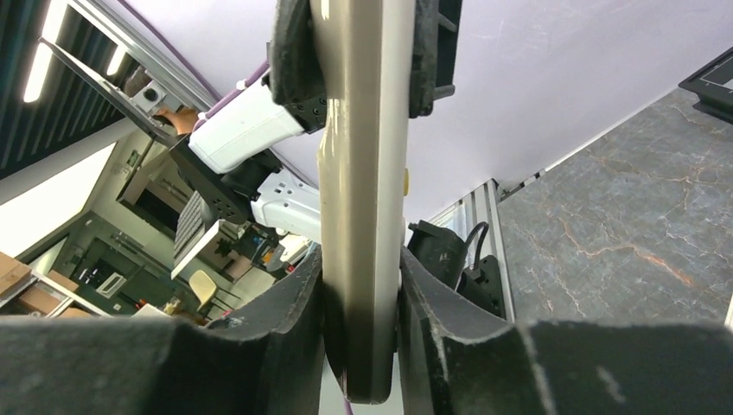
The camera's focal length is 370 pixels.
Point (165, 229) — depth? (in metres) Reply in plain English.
From the viewpoint of this photo, point (165, 229) is 3.887 m away.
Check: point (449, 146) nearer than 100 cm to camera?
yes
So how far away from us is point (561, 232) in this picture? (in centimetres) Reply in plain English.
Point (561, 232) lies at roughly 48.0 cm from the camera.
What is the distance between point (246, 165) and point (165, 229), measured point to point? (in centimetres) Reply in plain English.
The segment joining point (246, 165) and point (165, 229) has a length of 395.2 cm.
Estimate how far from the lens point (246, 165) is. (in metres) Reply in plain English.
In this image, the depth of point (246, 165) is roughly 0.453 m.
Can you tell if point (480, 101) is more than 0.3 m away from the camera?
yes
